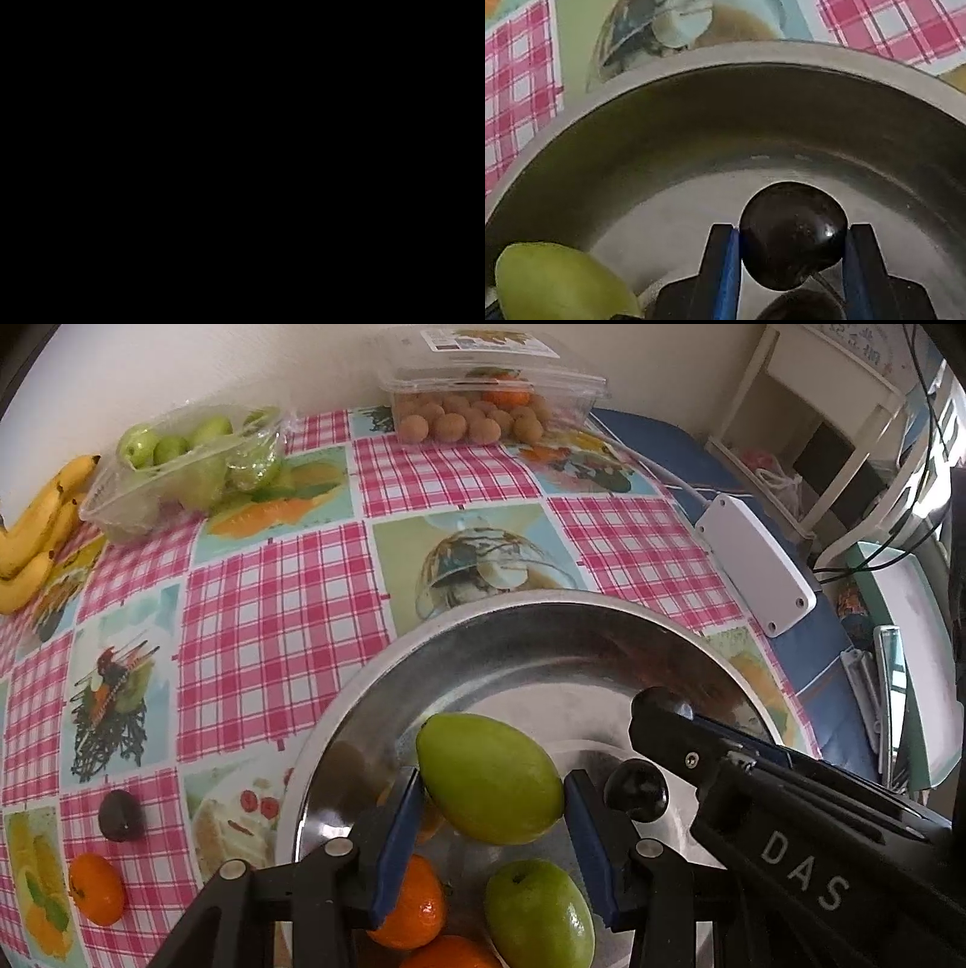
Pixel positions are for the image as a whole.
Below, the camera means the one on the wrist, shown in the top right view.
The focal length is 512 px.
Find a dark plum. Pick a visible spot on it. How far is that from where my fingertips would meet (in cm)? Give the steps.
Where the fingertips would meet: at (790, 249), depth ≈ 12.9 cm
Dark plum: at (794, 233), depth ≈ 11.3 cm
Ahead = object depth - fingertip depth = 11.3 - 12.9 = -1.6 cm
Right of the fingertips ≈ 0.1 cm
Down from the fingertips ≈ -0.8 cm
Straight-line distance = √(ahead² + right² + down²) = √((-1.6)² + 0.1² + (-0.8)²) = 1.8 cm
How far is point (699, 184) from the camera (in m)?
0.172
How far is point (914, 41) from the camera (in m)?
0.173
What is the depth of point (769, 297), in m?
0.154
